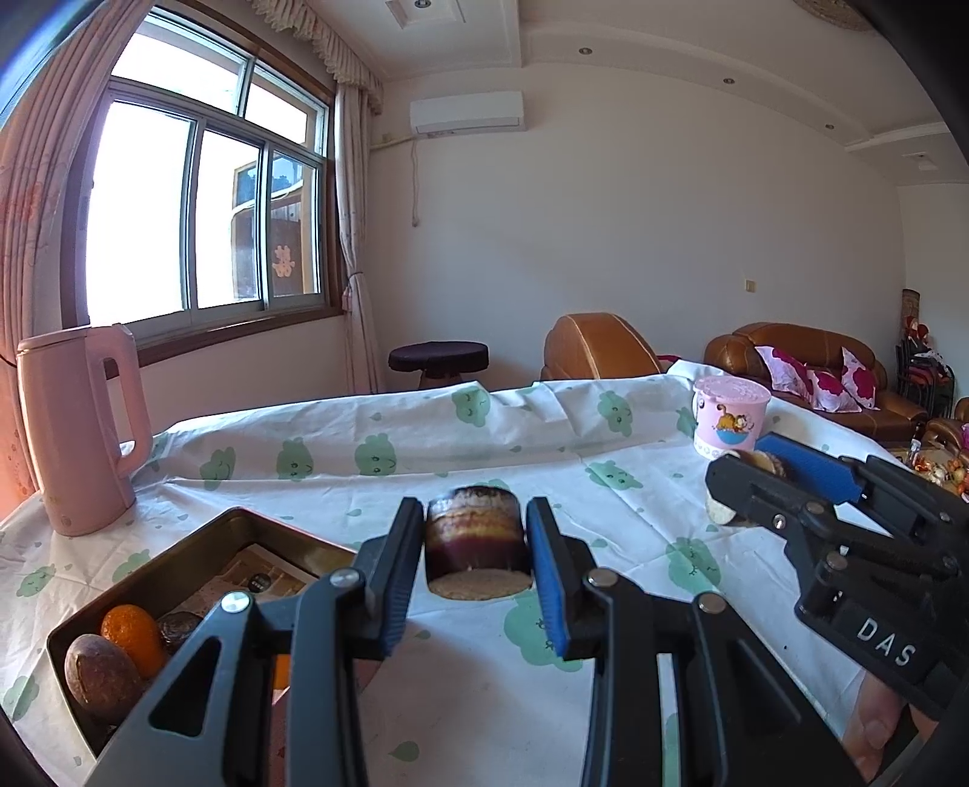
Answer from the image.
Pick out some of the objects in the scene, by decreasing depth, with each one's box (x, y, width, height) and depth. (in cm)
1. pink curtain: [334, 84, 51, 310]; 231.2 cm
2. dark round stool: [388, 341, 101, 48]; 204.8 cm
3. white air conditioner: [410, 91, 115, 45]; 187.9 cm
4. brown leather sofa: [541, 312, 124, 68]; 133.1 cm
5. pink cartoon cup: [693, 376, 79, 83]; 34.0 cm

